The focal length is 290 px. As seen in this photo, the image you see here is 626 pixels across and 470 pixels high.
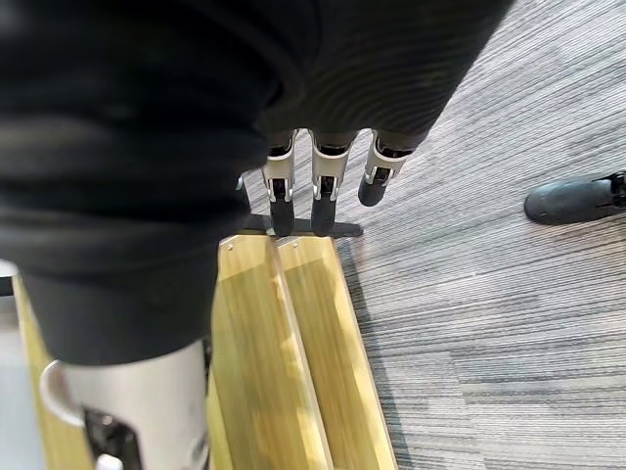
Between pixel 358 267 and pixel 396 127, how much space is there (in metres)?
0.586

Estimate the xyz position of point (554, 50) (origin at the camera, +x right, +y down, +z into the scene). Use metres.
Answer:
(0.384, -0.300, 0.446)

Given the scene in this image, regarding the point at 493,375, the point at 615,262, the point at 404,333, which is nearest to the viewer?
the point at 615,262

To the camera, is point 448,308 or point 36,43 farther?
point 448,308

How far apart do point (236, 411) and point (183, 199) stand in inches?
21.01

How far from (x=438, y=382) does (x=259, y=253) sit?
430 millimetres

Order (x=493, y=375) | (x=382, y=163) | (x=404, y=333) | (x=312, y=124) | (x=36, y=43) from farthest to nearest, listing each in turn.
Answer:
(x=404, y=333) > (x=493, y=375) > (x=382, y=163) > (x=312, y=124) > (x=36, y=43)

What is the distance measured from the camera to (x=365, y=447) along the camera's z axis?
0.554 meters

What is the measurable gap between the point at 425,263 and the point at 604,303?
257mm

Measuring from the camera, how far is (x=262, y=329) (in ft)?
1.502

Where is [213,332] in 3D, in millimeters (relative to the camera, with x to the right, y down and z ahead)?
(-159, 152, 519)

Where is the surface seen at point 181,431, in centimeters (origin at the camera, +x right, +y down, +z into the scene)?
(-2.7, 4.0, 6.4)

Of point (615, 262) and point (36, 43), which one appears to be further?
point (615, 262)

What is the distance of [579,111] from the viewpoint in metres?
0.433

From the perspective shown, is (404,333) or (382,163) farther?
(404,333)

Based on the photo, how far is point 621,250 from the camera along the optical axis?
1.348 feet

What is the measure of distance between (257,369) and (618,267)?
1.799 feet

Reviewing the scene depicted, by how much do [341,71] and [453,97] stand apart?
583 mm

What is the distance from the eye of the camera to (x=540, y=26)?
455mm

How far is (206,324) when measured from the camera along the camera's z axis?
66 millimetres

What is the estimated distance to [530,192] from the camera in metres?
0.470

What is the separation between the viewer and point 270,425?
0.453 metres

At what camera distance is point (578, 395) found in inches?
17.48
